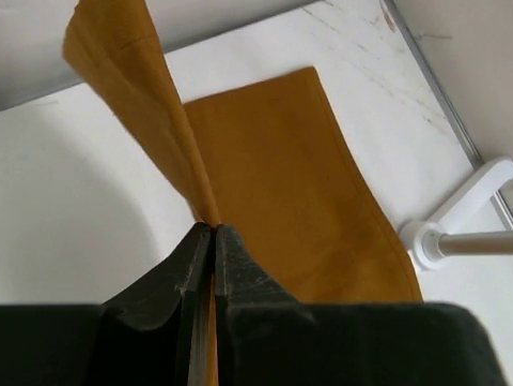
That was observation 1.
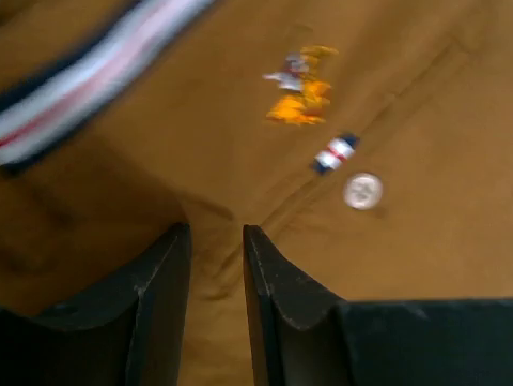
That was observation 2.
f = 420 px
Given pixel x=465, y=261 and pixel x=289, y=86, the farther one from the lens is pixel x=465, y=261.
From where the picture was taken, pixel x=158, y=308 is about 9 centimetres away.
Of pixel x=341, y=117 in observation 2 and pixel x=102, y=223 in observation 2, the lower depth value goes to pixel x=102, y=223 in observation 2.
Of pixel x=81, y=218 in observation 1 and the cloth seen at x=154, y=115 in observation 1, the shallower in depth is the cloth seen at x=154, y=115 in observation 1.
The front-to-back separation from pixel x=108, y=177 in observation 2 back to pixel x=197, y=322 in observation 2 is 3 centimetres.
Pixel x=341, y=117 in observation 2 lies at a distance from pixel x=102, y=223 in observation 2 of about 9 centimetres.
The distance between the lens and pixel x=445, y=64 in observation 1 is 59 centimetres.
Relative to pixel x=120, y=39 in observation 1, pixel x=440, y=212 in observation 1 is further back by 39 centimetres.
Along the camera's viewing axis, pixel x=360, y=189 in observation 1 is 50 centimetres out.
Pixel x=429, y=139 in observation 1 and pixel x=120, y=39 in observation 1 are 51 centimetres apart.
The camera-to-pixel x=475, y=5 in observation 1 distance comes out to 52 centimetres.
